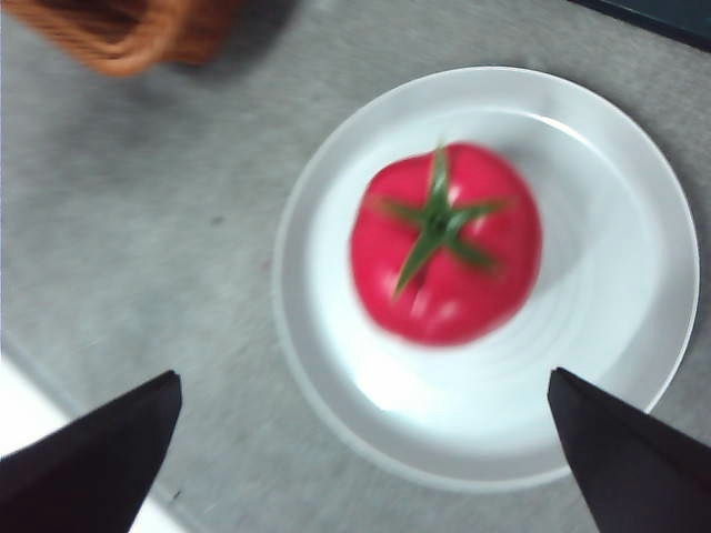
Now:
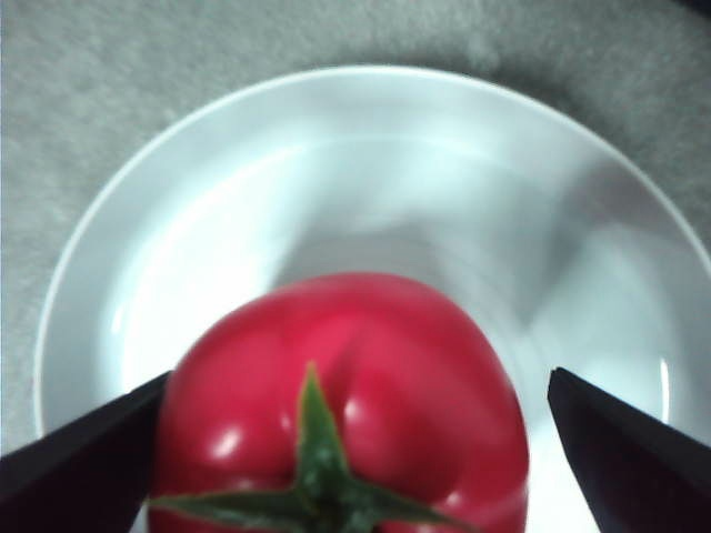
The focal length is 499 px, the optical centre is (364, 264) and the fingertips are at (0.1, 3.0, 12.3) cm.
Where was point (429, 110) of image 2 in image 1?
[502, 90]
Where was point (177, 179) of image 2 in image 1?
[363, 137]
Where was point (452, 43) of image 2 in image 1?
[518, 61]
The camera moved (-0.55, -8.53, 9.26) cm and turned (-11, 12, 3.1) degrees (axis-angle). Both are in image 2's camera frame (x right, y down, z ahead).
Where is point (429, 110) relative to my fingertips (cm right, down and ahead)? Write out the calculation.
In image 1: (502, 90)
Lens distortion: small
Without the rotation = (502, 90) rotated by (11, -12, -3.1) degrees = (389, -23)
Shift in y = -23 - 110 = -133 px
Pixels from centre = -23 - 264 = -287 px
Depth = (focal length · move down - pixels from centre · move ahead) / shift = (499 · (-8.53) - (-287) · 9.26) / (-133) = (-4256.47 - (-2657.62)) / (-133) = -1598.85 / (-133) = 12.0 cm
Right of the camera = (x - centre x) · depth / focal length = (429 - 364) · 12.0 / 499 = 1.6 cm
Down from the camera = (y - centre y) · depth / focal length = (110 - 264) · 12.0 / 499 = -3.7 cm
From the fingertips = (right, down, depth) - fingertips = (1.6, -3.7, 12.0) - (0.1, 3.0, 12.3) = (1.5, -6.7, -0.3) cm
Would the fingertips close on that exact spot? no
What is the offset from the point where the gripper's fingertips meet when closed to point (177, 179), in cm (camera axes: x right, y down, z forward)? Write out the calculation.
In image 1: (363, 137)
Lens distortion: small
Without the rotation = (363, 137) rotated by (11, -12, -3.1) degrees = (242, 27)
Shift in y = 27 - 179 = -152 px
Pixels from centre = 27 - 264 = -237 px
Depth = (focal length · move down - pixels from centre · move ahead) / shift = (499 · (-8.53) - (-237) · 9.26) / (-152) = (-4256.47 - (-2194.62)) / (-152) = -2061.85 / (-152) = 13.6 cm
Right of the camera = (x - centre x) · depth / focal length = (177 - 364) · 13.6 / 499 = -5.1 cm
Down from the camera = (y - centre y) · depth / focal length = (179 - 264) · 13.6 / 499 = -2.3 cm
From the fingertips = (right, down, depth) - fingertips = (-5.1, -2.3, 13.6) - (0.1, 3.0, 12.3) = (-5.2, -5.3, 1.3) cm
Would the fingertips close on that exact spot? no
